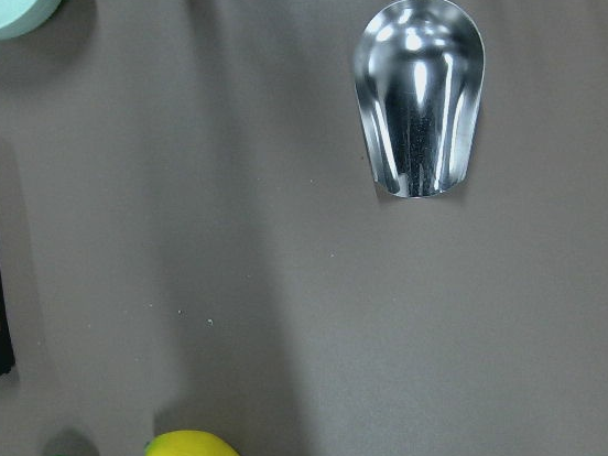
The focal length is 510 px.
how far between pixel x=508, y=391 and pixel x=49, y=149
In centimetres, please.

42.7 centimetres

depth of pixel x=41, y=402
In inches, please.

17.2 inches

